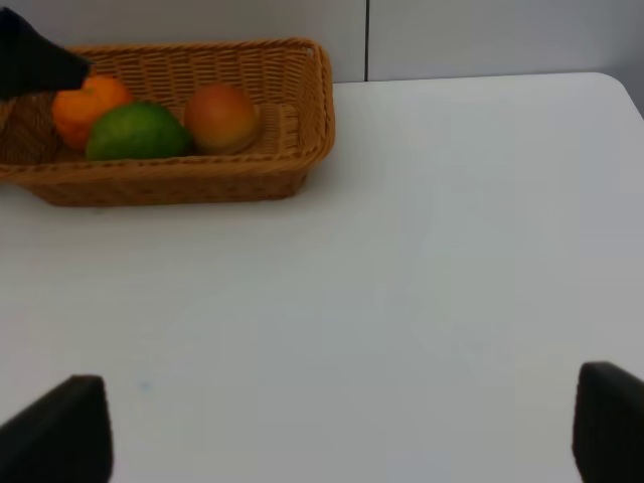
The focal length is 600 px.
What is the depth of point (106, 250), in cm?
49.2
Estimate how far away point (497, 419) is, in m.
0.38
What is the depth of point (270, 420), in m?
0.39
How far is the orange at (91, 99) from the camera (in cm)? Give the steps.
Physical size: about 6.8 cm
Edges: (59, 133), (113, 78)
Size in the image = sqrt((113 - 59)^2 + (133 - 78)^2) = 77 px
Depth = focal length * physical size / size in the image = 600 * 6.8 / 77 = 53.0 cm
